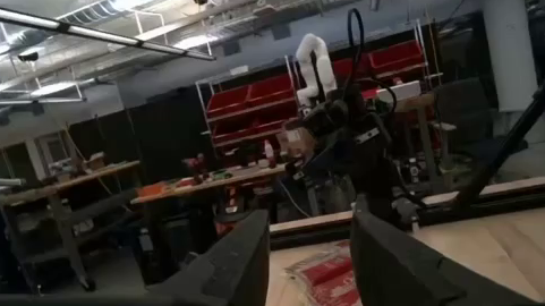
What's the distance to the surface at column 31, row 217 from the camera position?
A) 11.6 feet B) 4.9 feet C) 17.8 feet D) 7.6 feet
A)
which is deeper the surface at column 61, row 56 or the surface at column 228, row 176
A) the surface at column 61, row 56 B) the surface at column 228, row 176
A)
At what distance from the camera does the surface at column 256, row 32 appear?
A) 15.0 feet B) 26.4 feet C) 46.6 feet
A)
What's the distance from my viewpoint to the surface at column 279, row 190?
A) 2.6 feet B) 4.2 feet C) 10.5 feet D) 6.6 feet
C)
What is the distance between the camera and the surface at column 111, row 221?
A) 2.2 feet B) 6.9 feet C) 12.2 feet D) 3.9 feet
C)
